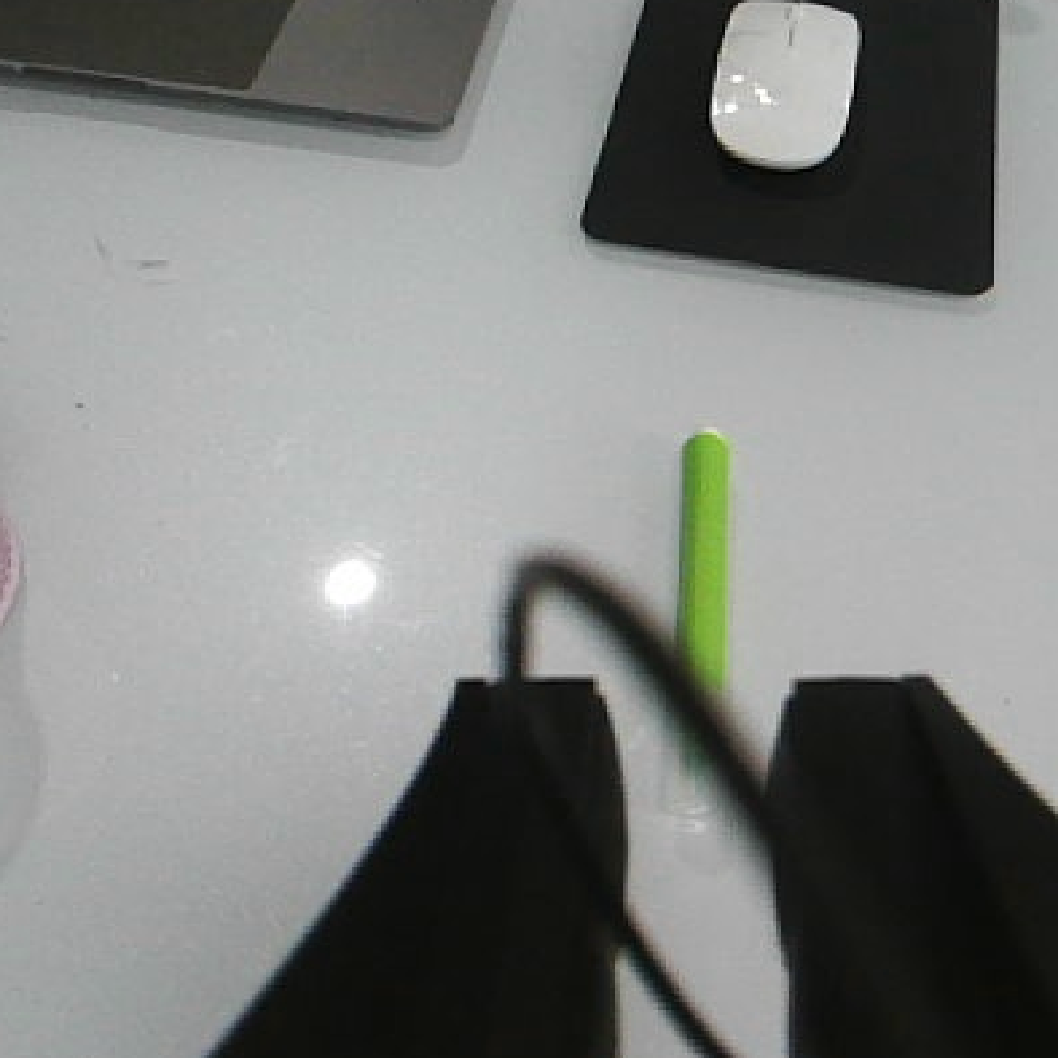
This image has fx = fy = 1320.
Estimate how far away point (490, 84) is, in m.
0.578
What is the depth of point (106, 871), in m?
0.362
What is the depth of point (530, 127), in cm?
56.2
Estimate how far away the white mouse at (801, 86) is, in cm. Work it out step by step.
Actual size ≈ 5.7 cm
Edge pixels: (716, 76), (852, 93)
Size in the image = √((852 − 716)² + (93 − 76)²) = 137 px
Depth = focal length × actual size / size in the image = 1320 × 5.7 / 137 = 54.9 cm
